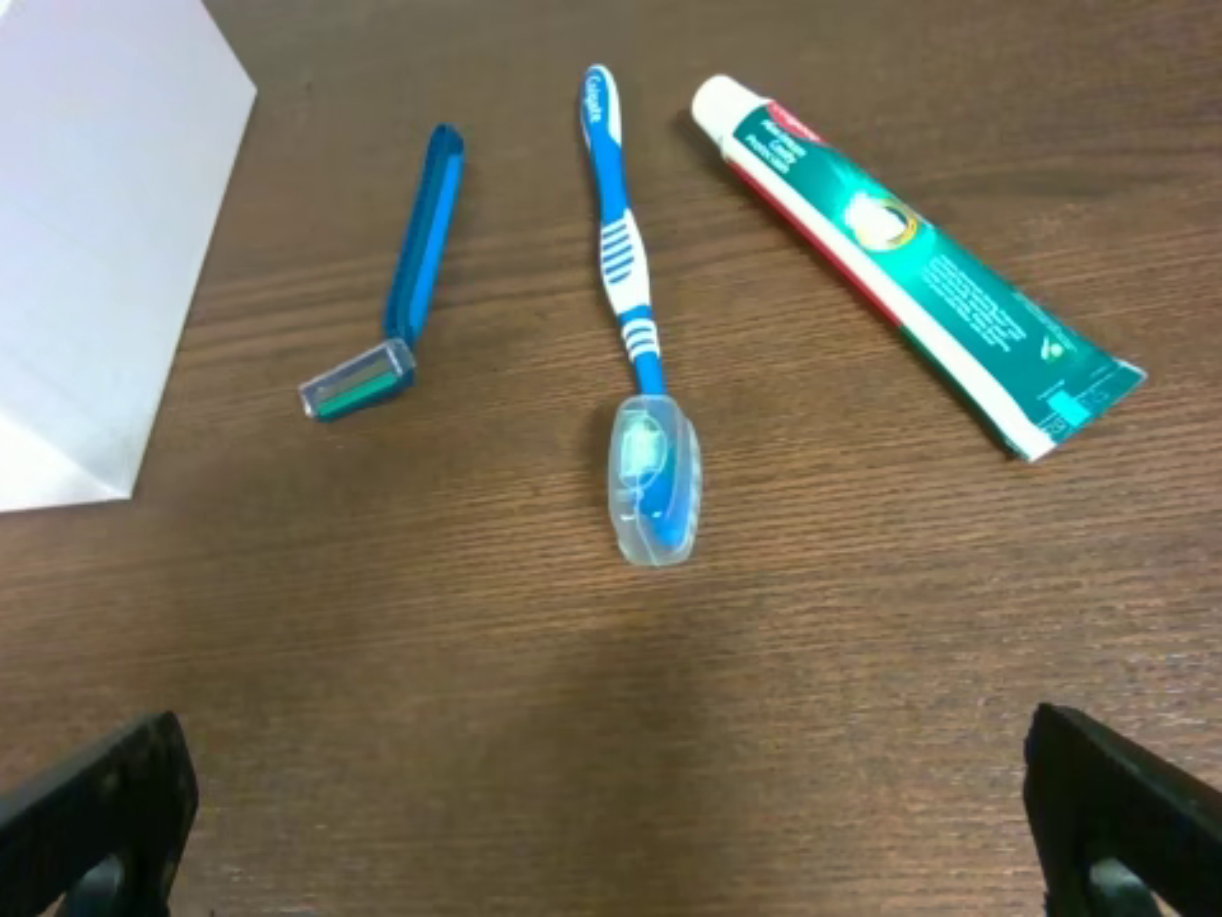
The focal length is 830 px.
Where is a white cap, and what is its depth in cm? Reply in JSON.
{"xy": [724, 103], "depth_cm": 24.3}
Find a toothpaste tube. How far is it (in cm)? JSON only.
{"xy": [1039, 380], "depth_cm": 19.1}
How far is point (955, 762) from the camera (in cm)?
16.4
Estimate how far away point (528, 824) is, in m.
0.175
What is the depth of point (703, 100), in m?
0.249
